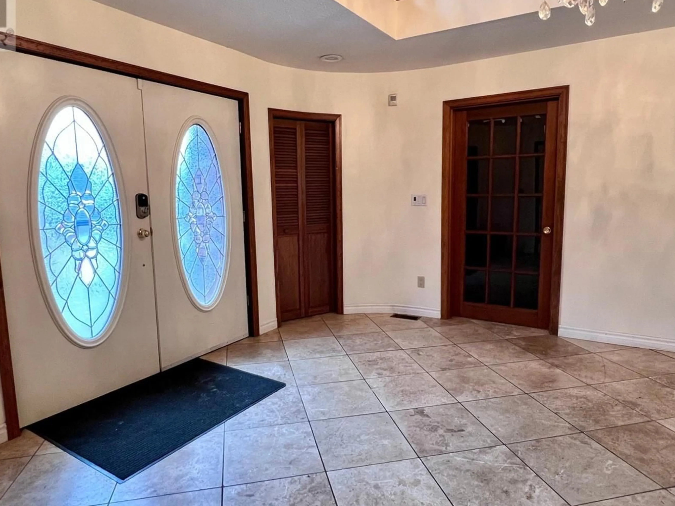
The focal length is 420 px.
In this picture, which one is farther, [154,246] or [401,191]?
[401,191]

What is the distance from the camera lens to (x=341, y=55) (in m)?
3.50

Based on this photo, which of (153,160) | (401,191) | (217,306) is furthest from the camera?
(401,191)

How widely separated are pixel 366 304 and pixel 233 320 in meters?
1.46

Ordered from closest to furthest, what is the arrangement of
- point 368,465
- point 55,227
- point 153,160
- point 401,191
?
point 368,465
point 55,227
point 153,160
point 401,191

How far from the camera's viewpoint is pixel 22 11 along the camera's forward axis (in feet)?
6.95

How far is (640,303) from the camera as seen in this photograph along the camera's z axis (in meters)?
3.38

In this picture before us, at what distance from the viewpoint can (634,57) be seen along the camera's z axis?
3.17m

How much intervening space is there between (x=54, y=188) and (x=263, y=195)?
167 centimetres

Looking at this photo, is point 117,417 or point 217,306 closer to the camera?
point 117,417

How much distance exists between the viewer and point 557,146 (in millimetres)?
3524

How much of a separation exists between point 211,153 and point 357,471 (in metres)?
2.46

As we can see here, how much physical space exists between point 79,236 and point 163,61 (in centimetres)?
130

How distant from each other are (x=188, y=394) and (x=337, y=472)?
123 centimetres

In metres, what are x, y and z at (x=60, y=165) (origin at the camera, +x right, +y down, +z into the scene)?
(-1.57, -0.50, 2.36)

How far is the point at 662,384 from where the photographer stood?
278cm

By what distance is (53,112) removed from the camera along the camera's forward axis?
2303 mm

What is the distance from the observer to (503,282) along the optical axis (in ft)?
13.1

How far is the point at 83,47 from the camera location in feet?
7.84

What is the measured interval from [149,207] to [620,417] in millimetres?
3143

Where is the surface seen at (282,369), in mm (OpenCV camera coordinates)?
(-400, 850, 3068)

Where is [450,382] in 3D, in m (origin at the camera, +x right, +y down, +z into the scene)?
(0.76, 0.87, 2.84)

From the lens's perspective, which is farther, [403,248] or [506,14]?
[403,248]
